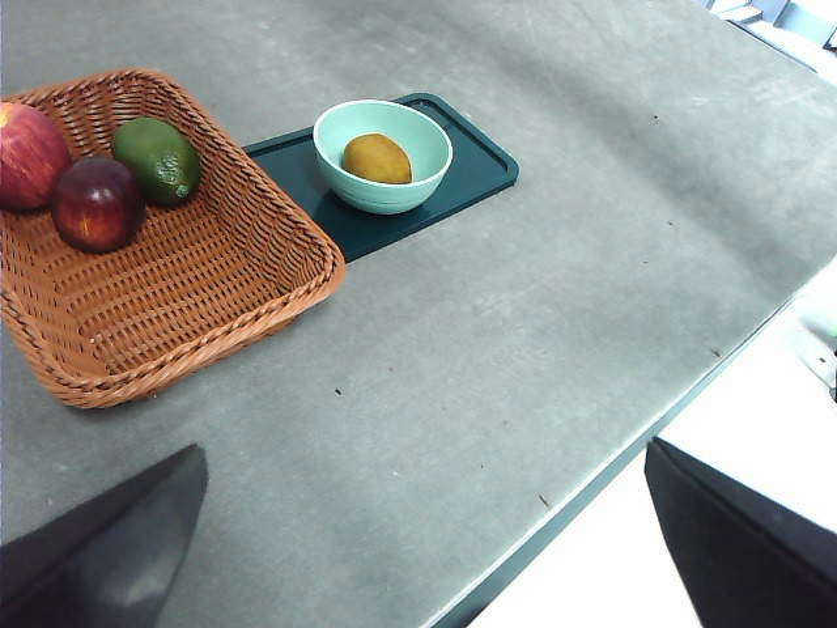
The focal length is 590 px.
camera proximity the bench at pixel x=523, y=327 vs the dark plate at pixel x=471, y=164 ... the bench
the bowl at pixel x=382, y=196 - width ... 11.9 cm
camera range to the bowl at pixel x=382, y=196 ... 50.3 cm
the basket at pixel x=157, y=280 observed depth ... 44.1 cm
